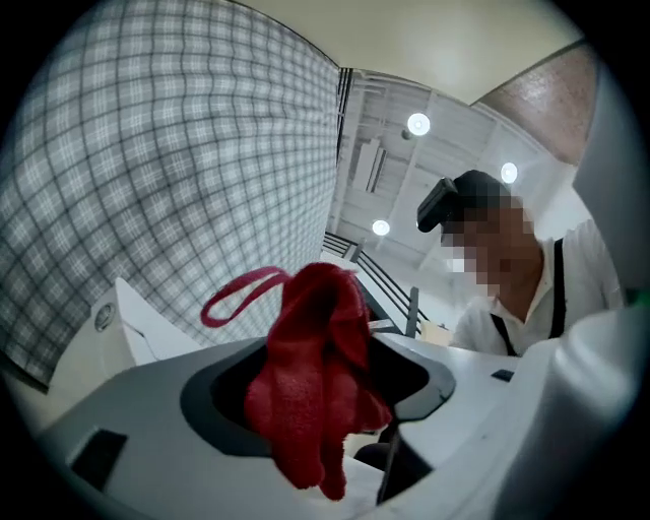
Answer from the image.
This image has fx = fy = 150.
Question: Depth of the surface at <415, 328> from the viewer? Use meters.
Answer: 2.39 metres

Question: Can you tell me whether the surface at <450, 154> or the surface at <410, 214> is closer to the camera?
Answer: The surface at <450, 154>

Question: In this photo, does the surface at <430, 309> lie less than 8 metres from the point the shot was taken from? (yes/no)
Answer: Yes

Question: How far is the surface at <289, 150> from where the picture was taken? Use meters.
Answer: 0.60 metres

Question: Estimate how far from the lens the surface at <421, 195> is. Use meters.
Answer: 4.02 metres

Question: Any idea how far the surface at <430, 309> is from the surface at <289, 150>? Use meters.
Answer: 5.34 metres

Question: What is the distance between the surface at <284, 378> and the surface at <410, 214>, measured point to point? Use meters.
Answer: 5.37 metres

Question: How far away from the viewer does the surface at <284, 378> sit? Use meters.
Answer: 0.08 metres

